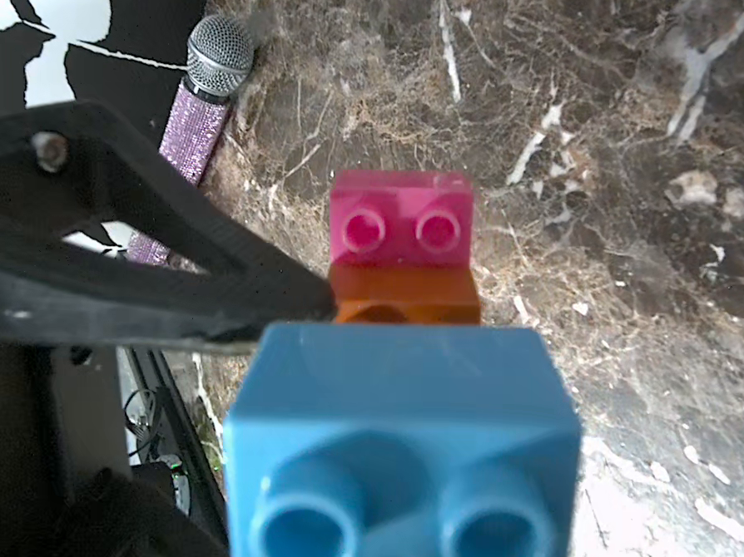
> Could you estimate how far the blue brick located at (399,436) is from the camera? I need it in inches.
2 in
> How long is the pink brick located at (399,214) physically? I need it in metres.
0.03 m
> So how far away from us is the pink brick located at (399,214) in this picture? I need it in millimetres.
121 mm
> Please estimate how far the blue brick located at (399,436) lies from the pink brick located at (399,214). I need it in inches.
3 in
